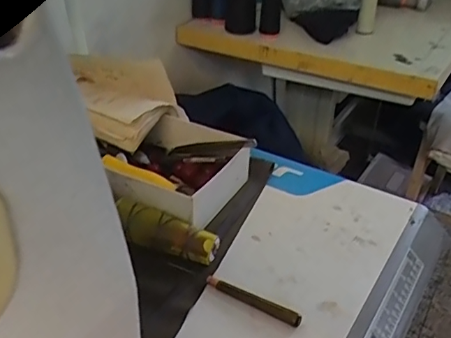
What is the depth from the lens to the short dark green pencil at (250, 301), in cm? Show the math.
Edges: (207, 277), (300, 322)
Actual size across the view ≈ 9.6 cm
Apparent size = sqrt((300 - 207)^2 + (322 - 277)^2) = 103 px
Focal length ≈ 510 px
Depth = focal length * actual size / apparent size = 510 * 9.6 / 103 = 47.5 cm
